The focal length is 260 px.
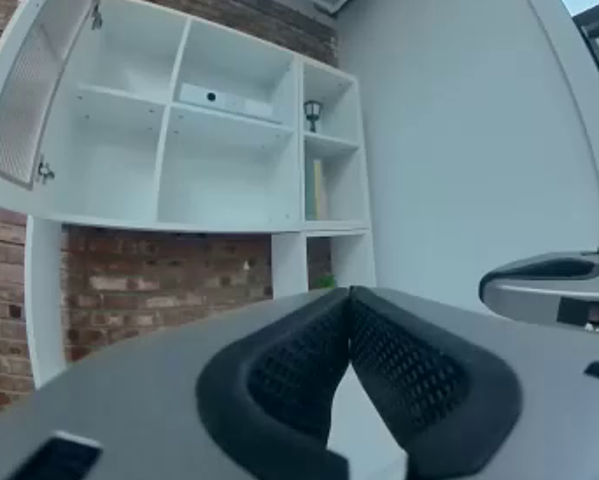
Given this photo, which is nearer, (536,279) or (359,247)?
(536,279)

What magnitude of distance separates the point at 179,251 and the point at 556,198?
125.6 centimetres

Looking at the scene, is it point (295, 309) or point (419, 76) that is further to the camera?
point (419, 76)

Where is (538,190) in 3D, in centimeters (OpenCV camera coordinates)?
(70.8, -10.2, 59.3)

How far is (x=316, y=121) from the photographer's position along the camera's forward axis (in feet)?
3.27

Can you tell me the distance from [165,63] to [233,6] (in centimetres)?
59.5

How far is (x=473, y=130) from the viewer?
73.7cm

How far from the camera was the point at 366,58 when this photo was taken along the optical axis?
3.762 feet

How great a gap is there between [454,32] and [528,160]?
2.005 ft

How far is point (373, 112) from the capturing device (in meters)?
1.15

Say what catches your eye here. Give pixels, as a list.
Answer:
- door (32, 74)

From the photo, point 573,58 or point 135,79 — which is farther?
point 135,79

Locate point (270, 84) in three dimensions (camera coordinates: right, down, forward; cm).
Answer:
(-14.8, -65.8, 102.0)

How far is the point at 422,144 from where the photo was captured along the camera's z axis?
0.93 meters

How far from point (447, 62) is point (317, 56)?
0.84 meters

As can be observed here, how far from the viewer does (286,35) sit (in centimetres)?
120.0

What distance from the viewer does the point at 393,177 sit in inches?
42.74

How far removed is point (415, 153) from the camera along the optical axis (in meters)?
0.97
